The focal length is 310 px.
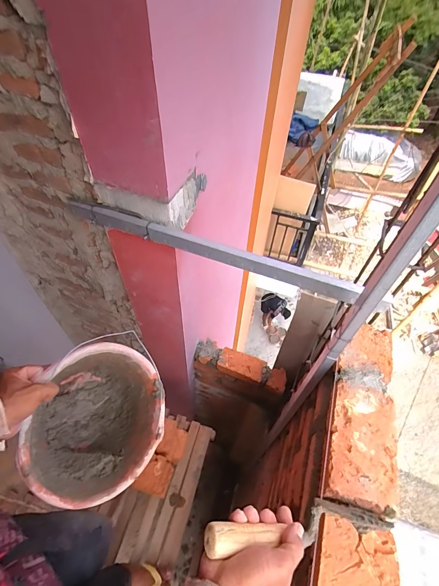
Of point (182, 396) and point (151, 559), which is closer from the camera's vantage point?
point (151, 559)

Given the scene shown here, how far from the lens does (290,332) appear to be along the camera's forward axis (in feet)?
3.715

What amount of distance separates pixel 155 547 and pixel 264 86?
190.3 cm

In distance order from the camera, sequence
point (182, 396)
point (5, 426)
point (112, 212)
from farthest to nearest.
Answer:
point (182, 396)
point (112, 212)
point (5, 426)

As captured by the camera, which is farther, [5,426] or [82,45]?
[82,45]

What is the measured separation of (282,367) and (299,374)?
0.304ft

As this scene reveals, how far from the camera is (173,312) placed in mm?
1015

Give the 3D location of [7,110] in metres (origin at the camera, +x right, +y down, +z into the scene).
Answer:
(-0.451, -0.388, 0.657)

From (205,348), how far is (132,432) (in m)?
0.780

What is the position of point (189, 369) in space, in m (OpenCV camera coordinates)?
(-0.136, 0.350, 1.420)

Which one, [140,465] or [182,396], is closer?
[140,465]

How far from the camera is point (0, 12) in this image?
512 mm

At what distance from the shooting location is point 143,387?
2.071 feet

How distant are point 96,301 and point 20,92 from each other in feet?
2.401

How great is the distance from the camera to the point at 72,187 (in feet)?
2.563

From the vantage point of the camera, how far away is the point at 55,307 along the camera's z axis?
1.357 metres

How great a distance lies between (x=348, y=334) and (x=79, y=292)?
1005mm

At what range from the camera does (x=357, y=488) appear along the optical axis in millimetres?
467

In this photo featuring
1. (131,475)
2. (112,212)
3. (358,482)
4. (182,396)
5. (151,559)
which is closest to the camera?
(358,482)

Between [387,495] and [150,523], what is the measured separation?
3.300 feet

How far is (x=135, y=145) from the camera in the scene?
57.1 centimetres

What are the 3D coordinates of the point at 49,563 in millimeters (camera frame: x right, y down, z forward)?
(-247, 393, 448)

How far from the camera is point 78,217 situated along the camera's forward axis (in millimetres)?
851
